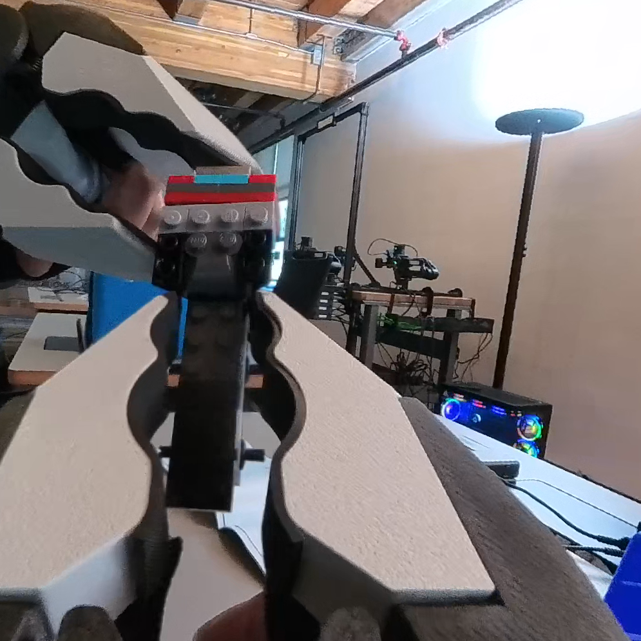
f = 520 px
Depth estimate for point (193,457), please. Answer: 12.3 cm.
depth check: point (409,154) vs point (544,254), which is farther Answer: Point (409,154).
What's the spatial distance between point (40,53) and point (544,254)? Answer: 344.3 cm.
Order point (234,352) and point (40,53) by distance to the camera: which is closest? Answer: Point (234,352).
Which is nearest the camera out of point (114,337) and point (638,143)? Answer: Point (114,337).
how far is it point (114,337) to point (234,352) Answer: 3.6 cm.
